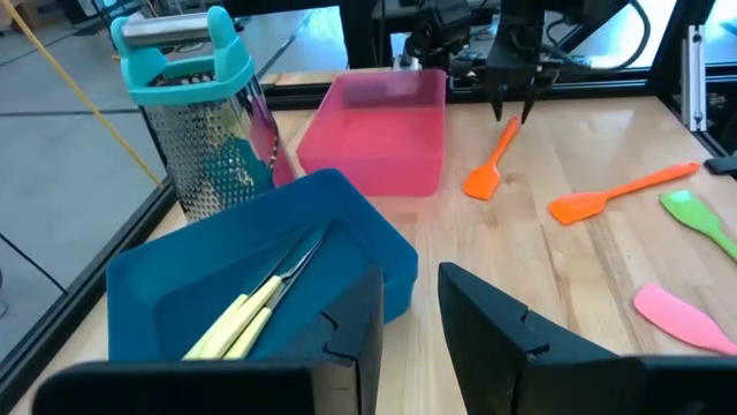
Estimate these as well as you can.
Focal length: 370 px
the point at (278, 65) z-depth:
307.7 centimetres
camera range to the point at (372, 285):
8.9 centimetres
the point at (397, 172) depth value:
45.7 centimetres
estimated depth of the point at (123, 67):
35.6 centimetres
true distance the point at (451, 214) to the point at (397, 172):
8.3 centimetres
